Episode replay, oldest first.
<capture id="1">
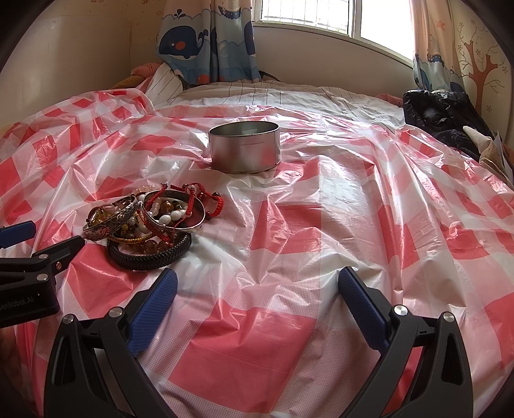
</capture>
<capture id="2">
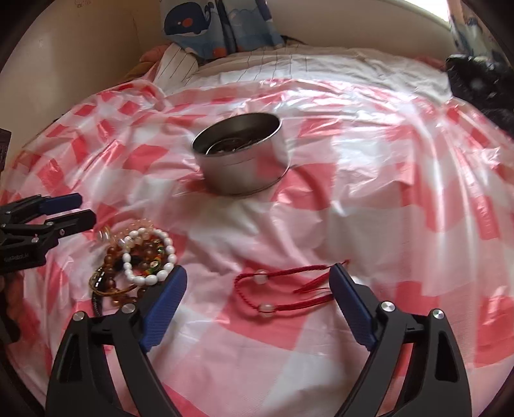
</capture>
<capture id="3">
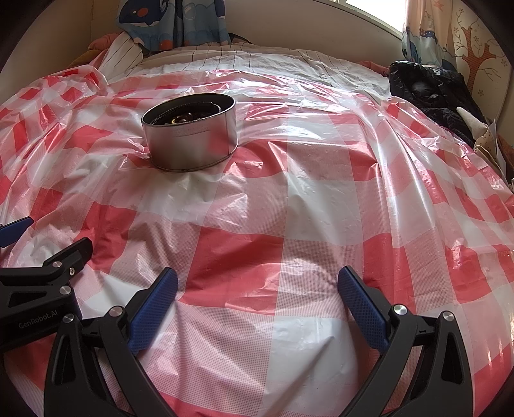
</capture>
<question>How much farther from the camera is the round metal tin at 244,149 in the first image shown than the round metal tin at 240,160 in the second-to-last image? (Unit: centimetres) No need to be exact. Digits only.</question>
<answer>6</answer>
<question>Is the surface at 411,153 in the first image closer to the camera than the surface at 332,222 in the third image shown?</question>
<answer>no</answer>
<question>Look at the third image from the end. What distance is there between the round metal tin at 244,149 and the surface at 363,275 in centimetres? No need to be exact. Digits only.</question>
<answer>18</answer>
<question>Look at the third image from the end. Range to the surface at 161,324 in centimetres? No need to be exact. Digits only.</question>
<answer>8</answer>
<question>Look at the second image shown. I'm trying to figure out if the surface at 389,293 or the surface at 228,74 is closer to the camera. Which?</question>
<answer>surface at 389,293</answer>
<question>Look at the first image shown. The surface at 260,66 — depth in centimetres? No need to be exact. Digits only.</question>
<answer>88</answer>
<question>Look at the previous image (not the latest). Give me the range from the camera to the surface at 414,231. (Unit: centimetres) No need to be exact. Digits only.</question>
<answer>10</answer>
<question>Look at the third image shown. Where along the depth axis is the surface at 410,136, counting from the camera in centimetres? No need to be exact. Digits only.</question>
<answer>28</answer>
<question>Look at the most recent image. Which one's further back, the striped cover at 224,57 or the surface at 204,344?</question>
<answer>striped cover at 224,57</answer>
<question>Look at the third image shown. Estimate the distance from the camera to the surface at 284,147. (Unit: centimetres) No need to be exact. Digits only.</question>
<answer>18</answer>
